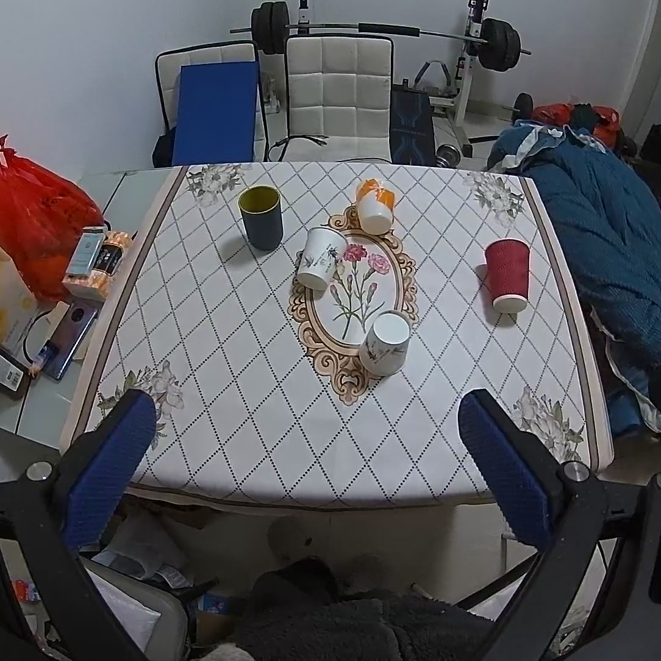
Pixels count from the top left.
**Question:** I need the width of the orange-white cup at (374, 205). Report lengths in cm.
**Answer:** 7.6

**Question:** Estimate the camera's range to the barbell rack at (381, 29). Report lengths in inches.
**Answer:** 67.0

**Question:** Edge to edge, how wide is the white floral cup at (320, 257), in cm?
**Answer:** 6.3

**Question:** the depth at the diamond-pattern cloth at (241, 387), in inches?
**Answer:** 21.8

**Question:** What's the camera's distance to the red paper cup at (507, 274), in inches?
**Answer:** 22.7

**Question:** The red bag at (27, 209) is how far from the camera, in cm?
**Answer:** 57.8

